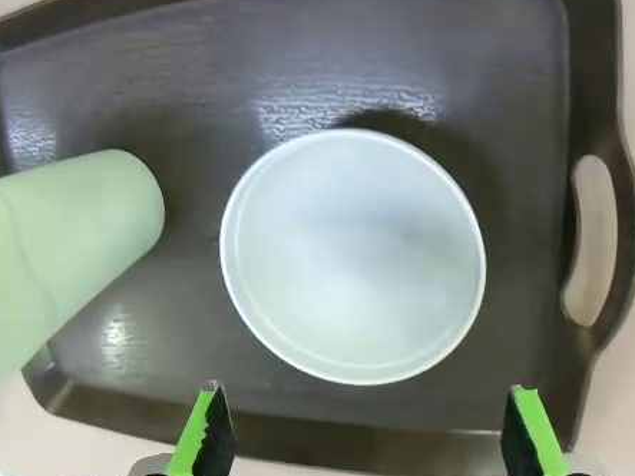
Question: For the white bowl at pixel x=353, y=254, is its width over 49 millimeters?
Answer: yes

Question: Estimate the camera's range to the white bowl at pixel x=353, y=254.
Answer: I'd say 26.4 centimeters.

